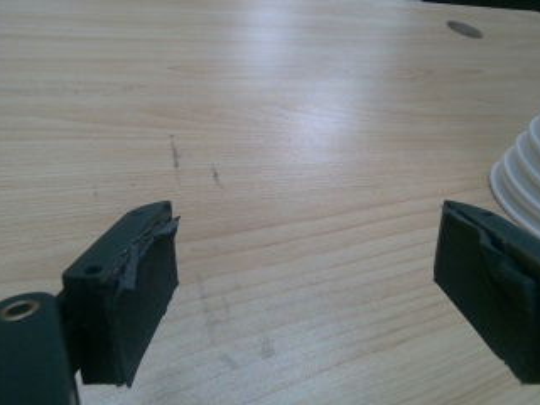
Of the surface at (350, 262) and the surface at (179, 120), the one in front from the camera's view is the surface at (350, 262).
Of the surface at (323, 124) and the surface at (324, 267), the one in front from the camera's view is the surface at (324, 267).
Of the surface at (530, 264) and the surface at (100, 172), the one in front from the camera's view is the surface at (530, 264).
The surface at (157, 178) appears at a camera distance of 8 inches.
